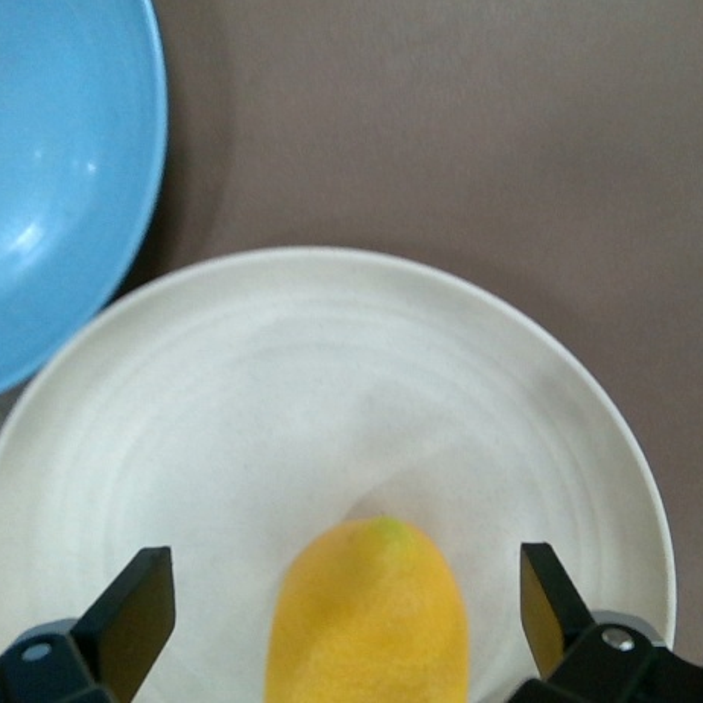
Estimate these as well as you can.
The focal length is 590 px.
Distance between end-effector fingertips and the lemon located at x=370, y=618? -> 1.8 centimetres.
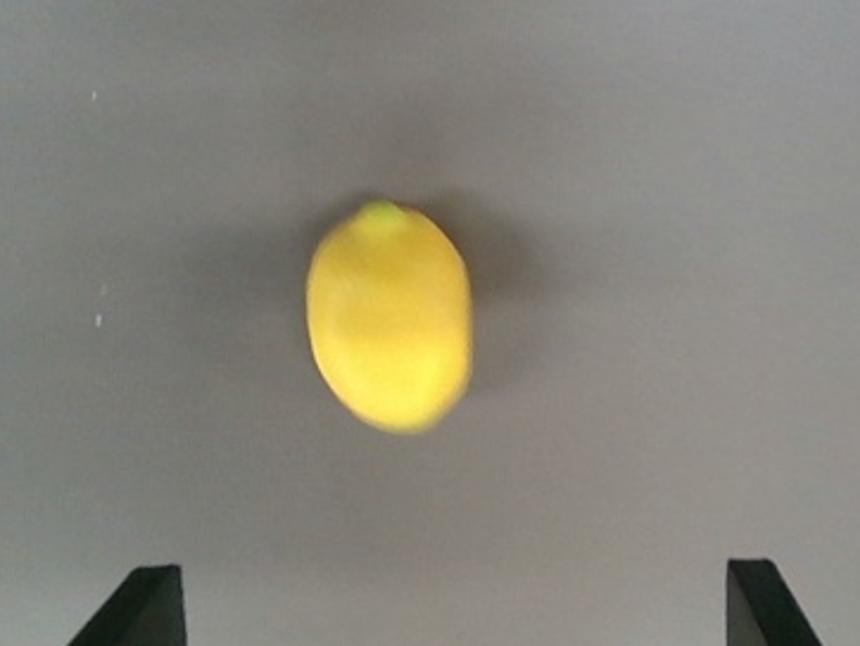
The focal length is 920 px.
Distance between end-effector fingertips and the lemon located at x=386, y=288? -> 17.6 centimetres.
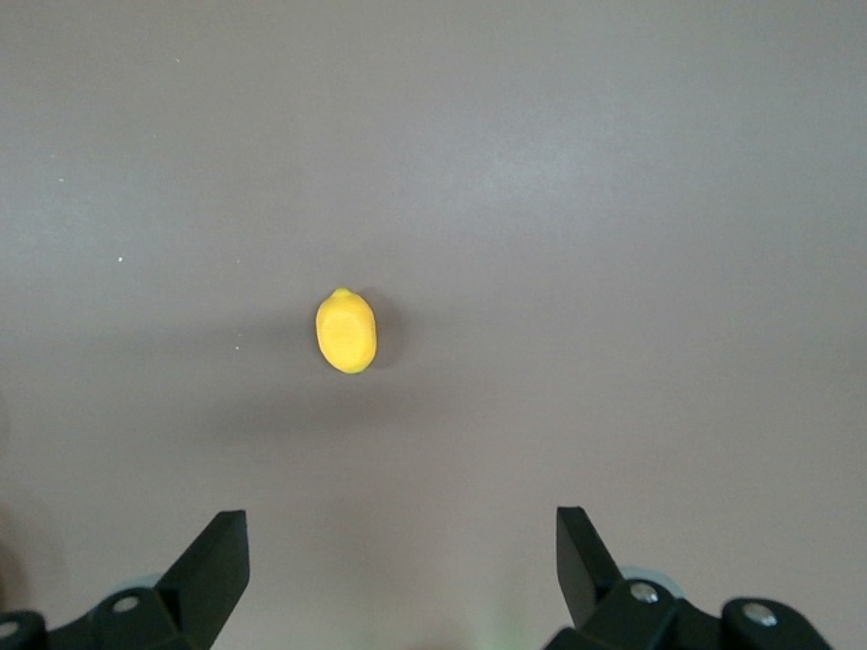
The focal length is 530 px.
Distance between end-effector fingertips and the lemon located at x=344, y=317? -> 38.9 centimetres.
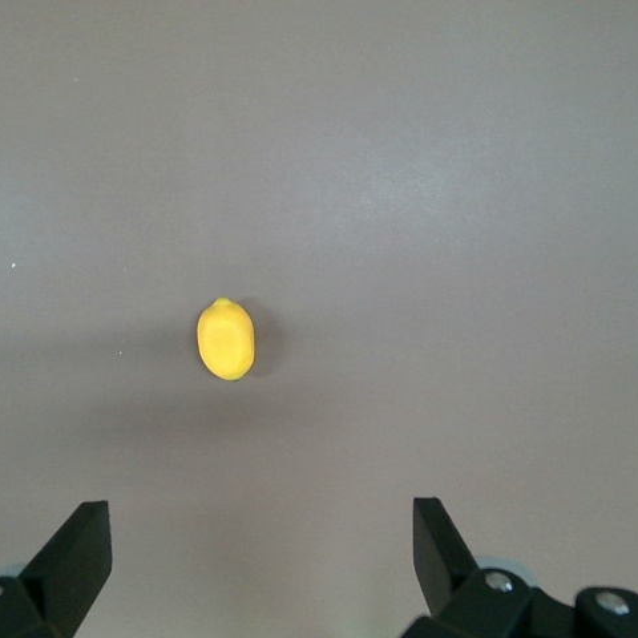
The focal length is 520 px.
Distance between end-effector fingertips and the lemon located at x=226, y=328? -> 39.2 centimetres.
